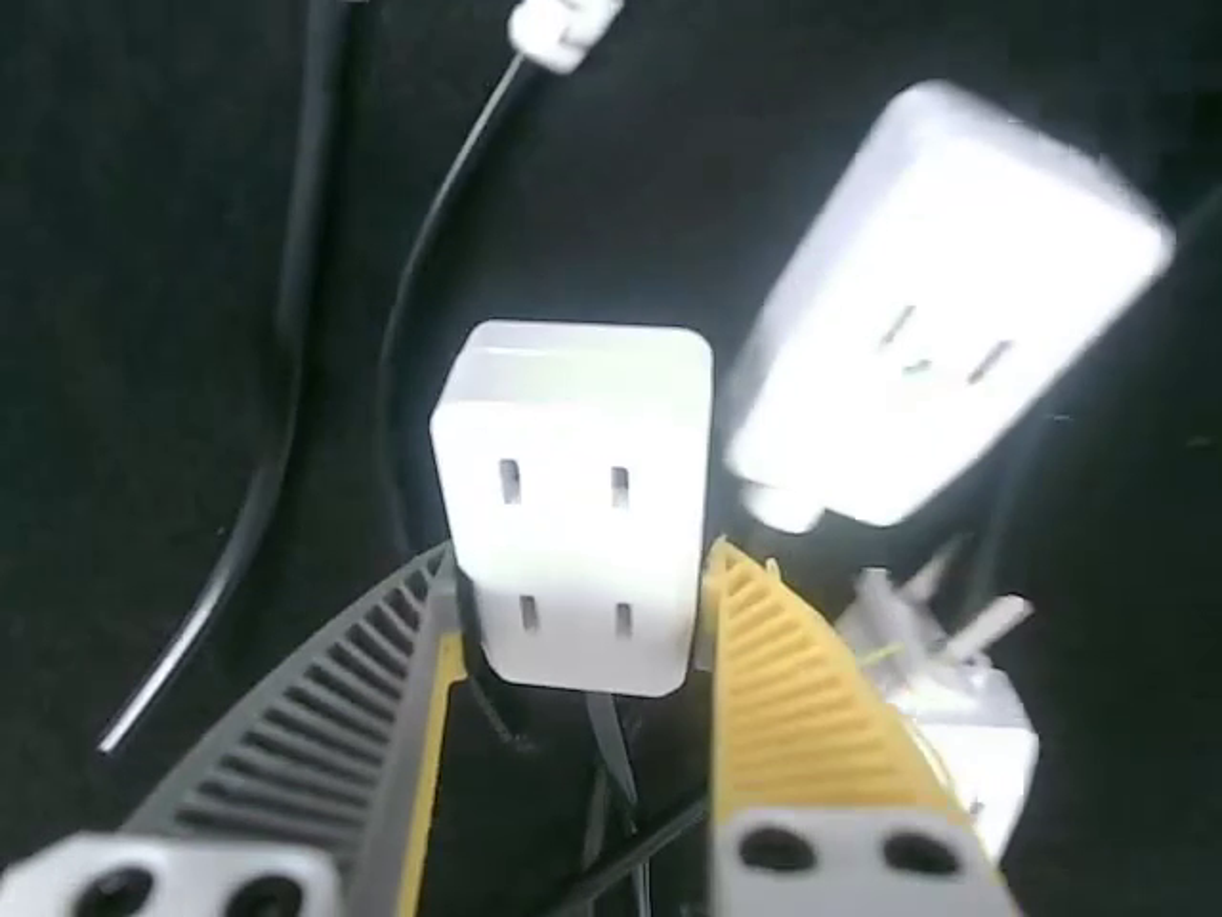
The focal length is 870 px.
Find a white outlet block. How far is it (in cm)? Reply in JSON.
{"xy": [569, 428], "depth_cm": 10.0}
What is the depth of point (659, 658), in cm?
12.3
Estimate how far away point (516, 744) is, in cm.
16.6
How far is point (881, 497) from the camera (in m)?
0.107
